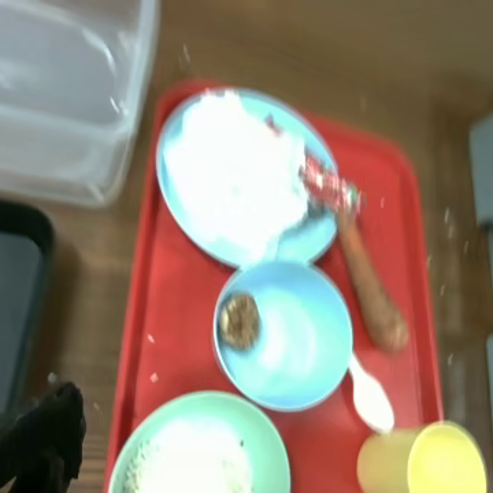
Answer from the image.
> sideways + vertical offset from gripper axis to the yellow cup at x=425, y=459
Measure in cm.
9.5 cm to the right, then 22.5 cm down.
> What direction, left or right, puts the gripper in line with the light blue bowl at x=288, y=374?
Left.
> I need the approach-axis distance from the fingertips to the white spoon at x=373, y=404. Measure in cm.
Approx. 22.7 cm.
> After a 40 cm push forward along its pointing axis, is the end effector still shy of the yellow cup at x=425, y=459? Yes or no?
No.
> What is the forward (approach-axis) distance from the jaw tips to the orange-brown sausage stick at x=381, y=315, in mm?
Approx. 270 mm.
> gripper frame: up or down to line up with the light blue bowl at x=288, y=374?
Down.
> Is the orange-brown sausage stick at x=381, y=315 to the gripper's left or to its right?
Right.
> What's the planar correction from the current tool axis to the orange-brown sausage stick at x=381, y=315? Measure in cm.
7.3 cm to the right, then 16.4 cm down.
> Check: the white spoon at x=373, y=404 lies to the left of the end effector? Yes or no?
No.
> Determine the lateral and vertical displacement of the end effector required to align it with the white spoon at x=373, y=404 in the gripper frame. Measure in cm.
6.4 cm to the right, then 23.1 cm down.
